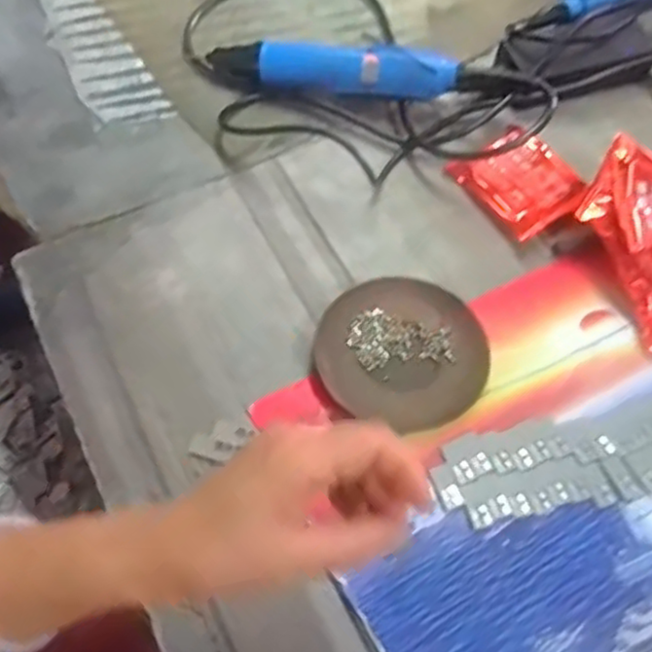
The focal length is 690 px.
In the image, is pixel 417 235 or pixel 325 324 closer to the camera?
pixel 325 324

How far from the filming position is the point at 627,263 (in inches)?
19.82

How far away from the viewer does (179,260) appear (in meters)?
0.519

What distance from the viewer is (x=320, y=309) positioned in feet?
1.627

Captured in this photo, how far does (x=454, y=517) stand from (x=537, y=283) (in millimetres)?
193

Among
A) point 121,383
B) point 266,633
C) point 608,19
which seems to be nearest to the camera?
point 266,633

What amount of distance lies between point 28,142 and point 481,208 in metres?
0.380

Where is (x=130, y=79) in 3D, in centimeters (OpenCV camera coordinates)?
(-17.5, -22.1, 61.5)

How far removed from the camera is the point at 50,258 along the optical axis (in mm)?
516

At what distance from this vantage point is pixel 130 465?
1.461ft

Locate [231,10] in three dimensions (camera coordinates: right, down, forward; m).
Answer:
(-0.091, -0.304, 0.660)

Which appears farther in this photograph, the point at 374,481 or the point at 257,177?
the point at 257,177

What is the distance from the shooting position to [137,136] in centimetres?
58.1

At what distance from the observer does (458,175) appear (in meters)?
0.565

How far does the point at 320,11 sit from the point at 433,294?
0.346 meters

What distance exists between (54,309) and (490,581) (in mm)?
348

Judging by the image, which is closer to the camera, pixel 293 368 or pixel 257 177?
pixel 293 368

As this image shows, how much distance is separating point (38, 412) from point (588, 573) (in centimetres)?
44.4

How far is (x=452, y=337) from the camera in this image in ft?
1.607

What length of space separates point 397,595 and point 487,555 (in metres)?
0.061

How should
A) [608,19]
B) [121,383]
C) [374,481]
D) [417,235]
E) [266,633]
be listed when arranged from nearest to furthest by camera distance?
[374,481] < [266,633] < [121,383] < [417,235] < [608,19]

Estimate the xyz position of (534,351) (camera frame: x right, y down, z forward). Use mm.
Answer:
(148, 18, 488)

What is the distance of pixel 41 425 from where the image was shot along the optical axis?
57.8 centimetres
